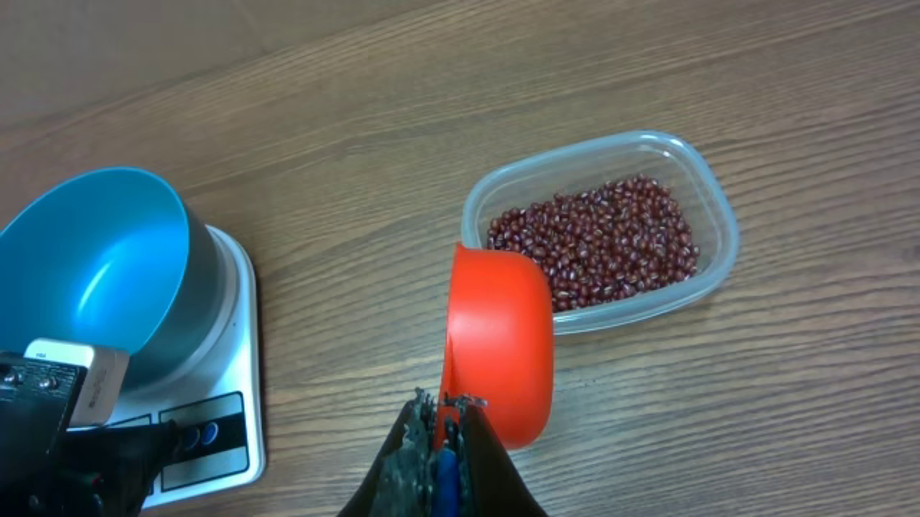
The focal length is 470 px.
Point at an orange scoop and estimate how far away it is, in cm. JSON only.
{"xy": [499, 308], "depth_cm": 12.2}
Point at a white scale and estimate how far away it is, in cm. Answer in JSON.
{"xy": [206, 395], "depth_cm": 34.1}
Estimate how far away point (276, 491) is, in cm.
32.6
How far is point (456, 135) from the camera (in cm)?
42.2
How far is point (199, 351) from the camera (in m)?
0.337
